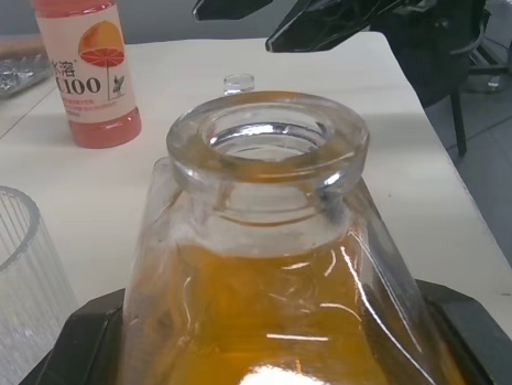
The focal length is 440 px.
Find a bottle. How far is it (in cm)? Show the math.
Position in the image: (79, 19)
Edges: (55, 71), (125, 56)
Apparent span = sqrt((125 - 55)^2 + (71 - 56)^2) = 72 px
Physical span: about 5.6 cm
Depth = focal length * physical span / apparent span = 440 * 5.6 / 72 = 34.2 cm
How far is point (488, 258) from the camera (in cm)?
23.2
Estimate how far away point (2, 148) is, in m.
0.386
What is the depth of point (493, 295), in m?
0.213
